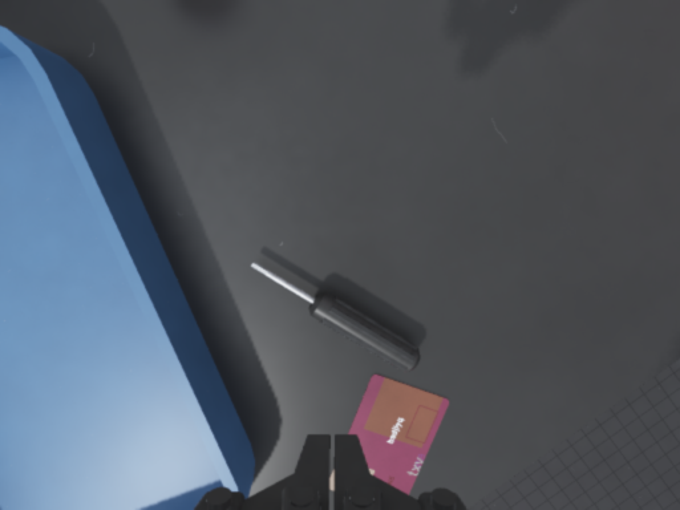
- L/R offset from the fingertips to the surface at (571, 276) (meters): 0.149 right
- lateral correction for the screwdriver: right
- lateral correction for the card (meters): 0.040 right
